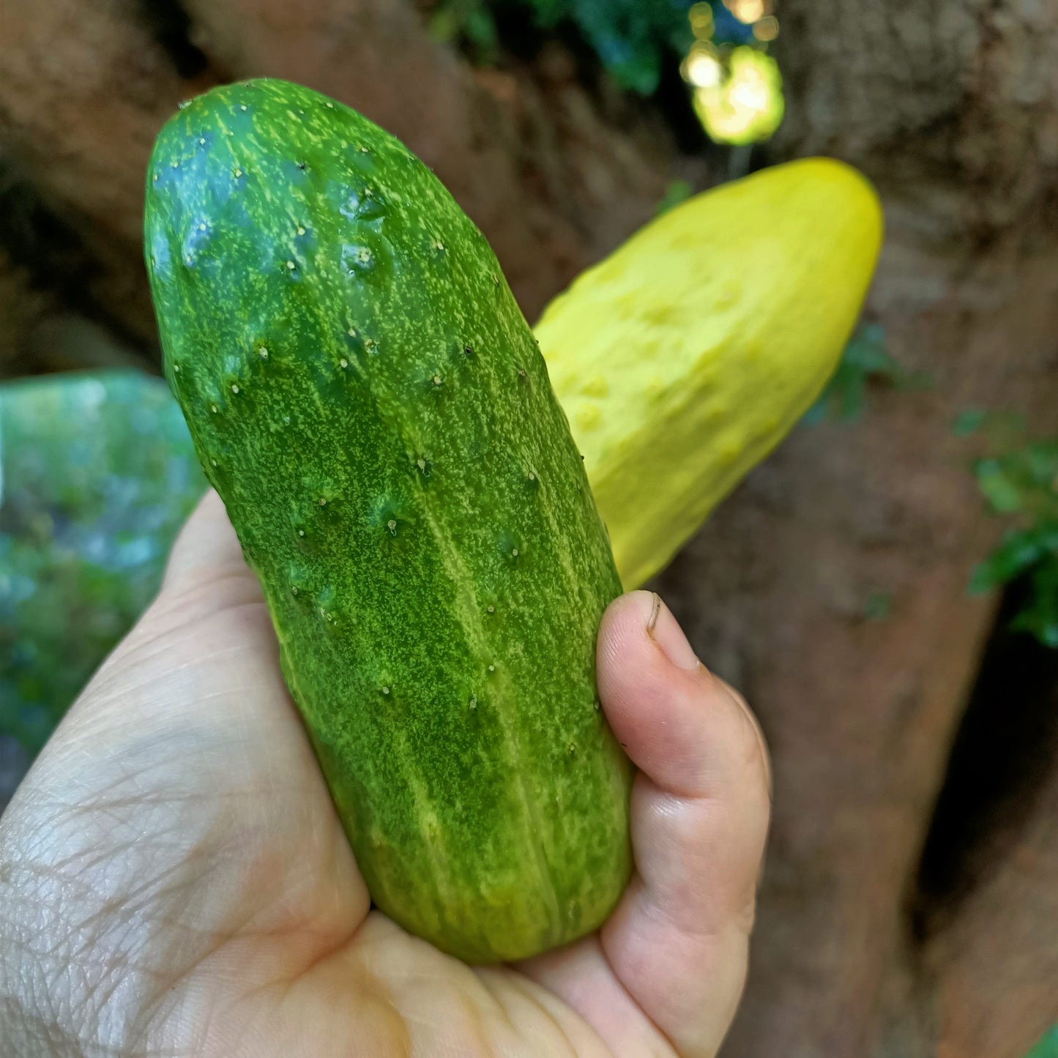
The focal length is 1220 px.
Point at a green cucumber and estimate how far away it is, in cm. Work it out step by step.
Location: (399, 511)
Opposite edges: (247, 86), (545, 949)
Size in pixels = √((545 − 247)² + (949 − 86)²) = 913 px
Actual size ≈ 14.0 cm
Distance from the camera = focal length × actual size ÷ size in pixels = 1220 × 14.0 ÷ 913 = 18.7 cm
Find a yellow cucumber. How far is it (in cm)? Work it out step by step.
Location: (706, 345)
Opposite edges: (599, 510), (834, 161)
Size in pixels = √((834 − 599)² + (510 − 161)²) = 421 px
Actual size ≈ 7.8 cm
Distance from the camera = focal length × actual size ÷ size in pixels = 1220 × 7.8 ÷ 421 = 22.6 cm
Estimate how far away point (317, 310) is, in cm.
17.8
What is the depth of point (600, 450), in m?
0.219
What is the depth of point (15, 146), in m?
0.244
